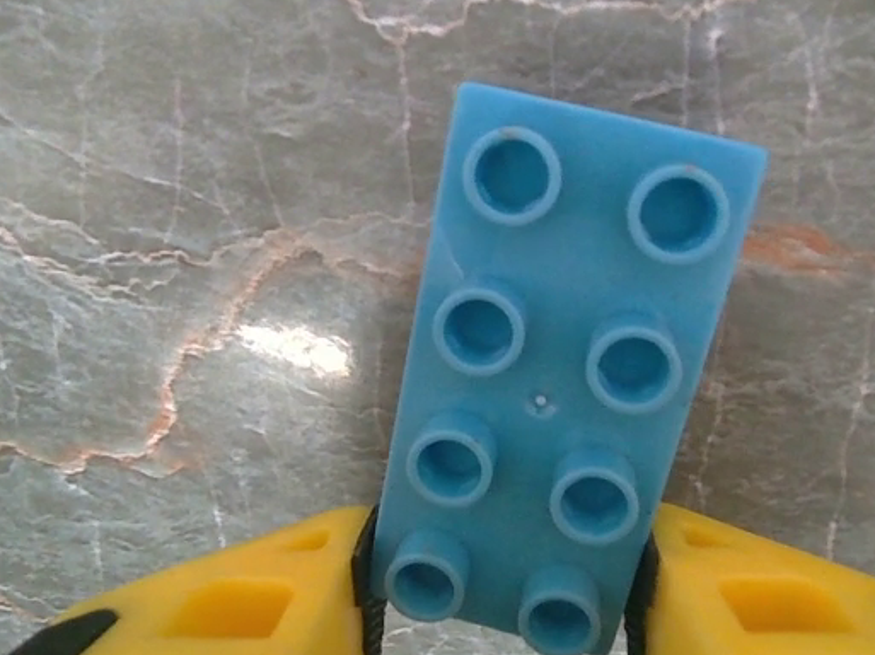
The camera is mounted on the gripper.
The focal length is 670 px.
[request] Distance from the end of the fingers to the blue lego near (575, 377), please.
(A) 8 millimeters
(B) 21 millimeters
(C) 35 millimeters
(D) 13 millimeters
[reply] (C)
